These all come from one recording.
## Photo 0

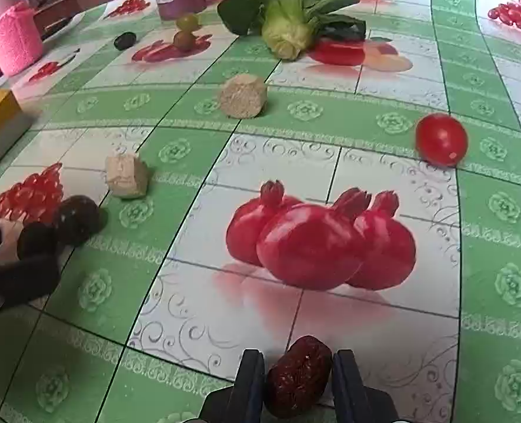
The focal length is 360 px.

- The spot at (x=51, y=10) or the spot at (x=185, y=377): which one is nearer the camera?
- the spot at (x=185, y=377)
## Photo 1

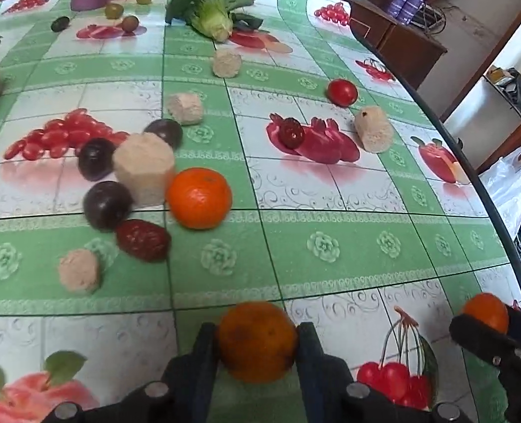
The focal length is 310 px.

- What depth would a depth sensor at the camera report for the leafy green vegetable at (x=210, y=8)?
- roughly 30.5cm
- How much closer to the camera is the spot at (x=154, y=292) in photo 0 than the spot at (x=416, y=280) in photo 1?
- 4.3cm
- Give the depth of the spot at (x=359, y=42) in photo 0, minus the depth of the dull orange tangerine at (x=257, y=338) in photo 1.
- 20.7cm
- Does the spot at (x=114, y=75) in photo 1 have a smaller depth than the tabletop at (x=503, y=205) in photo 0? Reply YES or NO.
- NO
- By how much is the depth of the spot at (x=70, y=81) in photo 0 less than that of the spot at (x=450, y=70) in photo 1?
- 90.6cm
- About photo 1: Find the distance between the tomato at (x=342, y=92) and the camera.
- roughly 29.4cm
